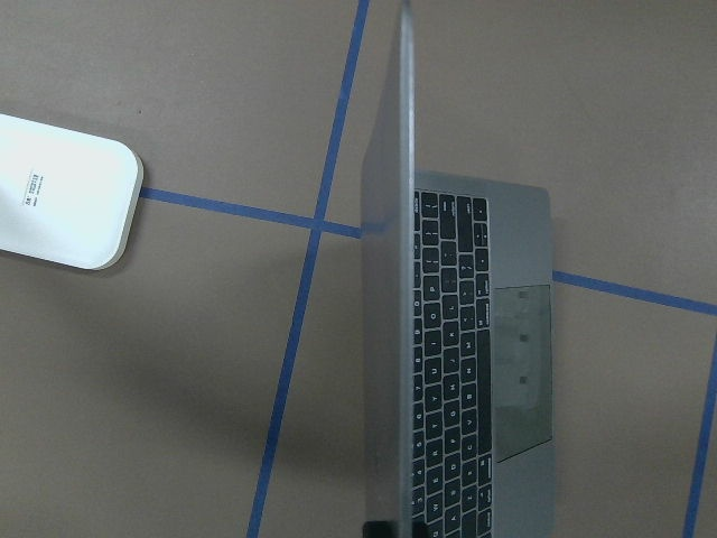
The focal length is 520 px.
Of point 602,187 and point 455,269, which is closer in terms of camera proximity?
point 455,269

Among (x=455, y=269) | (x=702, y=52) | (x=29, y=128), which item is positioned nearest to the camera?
(x=455, y=269)

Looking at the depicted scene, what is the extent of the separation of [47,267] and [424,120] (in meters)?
0.377

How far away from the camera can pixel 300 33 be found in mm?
497

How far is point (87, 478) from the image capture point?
1.545 ft

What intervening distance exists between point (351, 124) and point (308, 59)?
0.245 ft

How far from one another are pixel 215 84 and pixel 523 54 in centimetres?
29.6

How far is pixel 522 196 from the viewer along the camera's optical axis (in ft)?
1.458

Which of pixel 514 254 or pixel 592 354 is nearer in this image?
pixel 514 254

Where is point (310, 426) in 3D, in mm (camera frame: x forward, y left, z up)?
(479, 44, -143)

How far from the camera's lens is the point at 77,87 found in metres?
0.488

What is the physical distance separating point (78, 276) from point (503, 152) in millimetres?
414

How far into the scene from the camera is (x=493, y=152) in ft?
1.626

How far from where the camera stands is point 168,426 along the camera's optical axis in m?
0.475

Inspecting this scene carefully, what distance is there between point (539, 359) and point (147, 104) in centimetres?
43.1

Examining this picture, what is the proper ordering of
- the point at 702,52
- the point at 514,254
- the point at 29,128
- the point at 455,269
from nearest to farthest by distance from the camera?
the point at 455,269, the point at 514,254, the point at 29,128, the point at 702,52

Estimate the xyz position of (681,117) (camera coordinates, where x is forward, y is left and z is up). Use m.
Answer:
(0.502, -0.313, 0.149)

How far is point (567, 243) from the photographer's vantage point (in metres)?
0.493

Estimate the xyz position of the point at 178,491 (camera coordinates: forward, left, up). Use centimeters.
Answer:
(47.3, 16.4, -20.1)

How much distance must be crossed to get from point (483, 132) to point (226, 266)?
0.273 meters

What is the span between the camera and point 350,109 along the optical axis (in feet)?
1.622

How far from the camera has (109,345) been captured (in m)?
0.477

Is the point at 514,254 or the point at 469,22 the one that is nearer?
the point at 514,254
